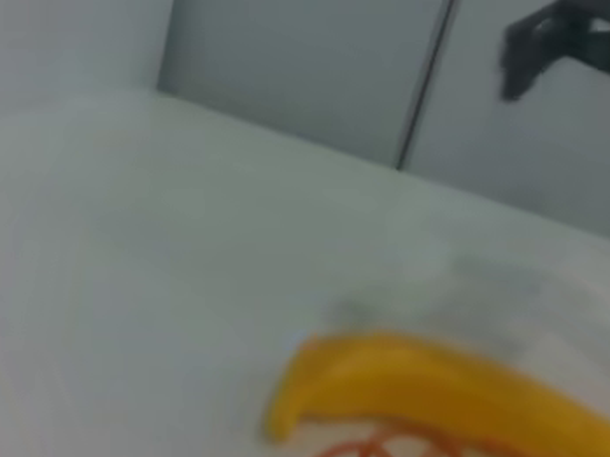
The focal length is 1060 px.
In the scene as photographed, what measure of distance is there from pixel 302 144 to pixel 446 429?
1.444 feet

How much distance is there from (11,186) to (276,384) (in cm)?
24.2

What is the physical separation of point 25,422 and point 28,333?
74 mm

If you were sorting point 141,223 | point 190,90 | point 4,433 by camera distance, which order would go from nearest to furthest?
point 4,433
point 141,223
point 190,90

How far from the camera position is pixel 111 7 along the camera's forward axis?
0.81 metres

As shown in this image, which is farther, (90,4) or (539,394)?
(90,4)

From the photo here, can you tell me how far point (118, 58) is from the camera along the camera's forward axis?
2.798 feet

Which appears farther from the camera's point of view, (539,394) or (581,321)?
(581,321)

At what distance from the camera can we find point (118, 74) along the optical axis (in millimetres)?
863

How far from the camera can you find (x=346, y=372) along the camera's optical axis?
46.8 centimetres

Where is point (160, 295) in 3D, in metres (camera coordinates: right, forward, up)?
(-0.075, 0.549, -0.035)

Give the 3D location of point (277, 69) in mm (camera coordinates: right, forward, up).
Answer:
(-23, 898, 134)

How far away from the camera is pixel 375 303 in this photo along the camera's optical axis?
60.8cm

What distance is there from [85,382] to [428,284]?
10.54 inches

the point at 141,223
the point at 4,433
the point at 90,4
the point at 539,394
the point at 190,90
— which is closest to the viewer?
the point at 4,433

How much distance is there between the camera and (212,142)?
0.82m

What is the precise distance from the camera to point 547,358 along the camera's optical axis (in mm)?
599

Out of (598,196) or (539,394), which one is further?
(598,196)

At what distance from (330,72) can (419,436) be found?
1.525 ft

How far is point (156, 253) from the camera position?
59.9cm

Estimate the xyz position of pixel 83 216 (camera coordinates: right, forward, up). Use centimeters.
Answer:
(-13.1, 62.2, 0.7)

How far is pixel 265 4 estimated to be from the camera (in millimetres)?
887

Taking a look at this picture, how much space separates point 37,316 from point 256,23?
1.514 ft
